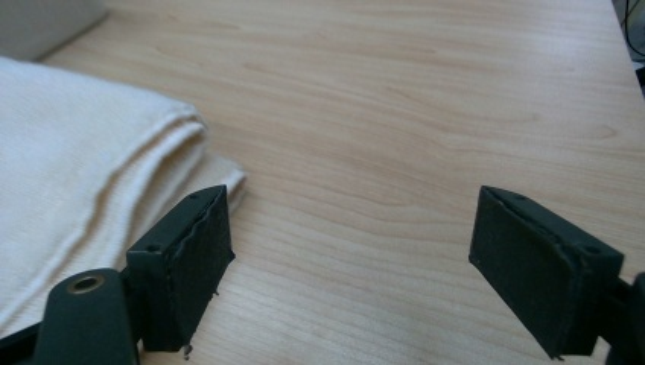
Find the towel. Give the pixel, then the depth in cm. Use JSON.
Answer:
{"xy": [67, 160], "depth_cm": 14.3}

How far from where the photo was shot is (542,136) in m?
0.197

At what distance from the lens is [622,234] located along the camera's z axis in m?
0.155

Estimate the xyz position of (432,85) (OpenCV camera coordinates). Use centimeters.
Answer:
(7.8, -6.8, 23.3)

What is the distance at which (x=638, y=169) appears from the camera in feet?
0.583

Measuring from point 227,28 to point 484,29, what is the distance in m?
0.226

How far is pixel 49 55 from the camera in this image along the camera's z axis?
0.292 meters

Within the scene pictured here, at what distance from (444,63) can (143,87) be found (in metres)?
0.231

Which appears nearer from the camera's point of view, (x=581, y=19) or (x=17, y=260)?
(x=17, y=260)

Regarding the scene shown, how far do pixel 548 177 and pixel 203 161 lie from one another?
0.595 feet

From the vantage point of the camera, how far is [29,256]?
0.393 feet

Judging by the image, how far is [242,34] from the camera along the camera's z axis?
0.296 m

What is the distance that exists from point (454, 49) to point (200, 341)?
26.3 centimetres

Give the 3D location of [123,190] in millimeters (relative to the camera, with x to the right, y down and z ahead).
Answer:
(-78, 3, 129)

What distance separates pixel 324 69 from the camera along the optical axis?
253 millimetres

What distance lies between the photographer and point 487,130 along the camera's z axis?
20.3 cm

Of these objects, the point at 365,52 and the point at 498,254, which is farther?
the point at 365,52

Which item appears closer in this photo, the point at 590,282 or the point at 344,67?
the point at 590,282
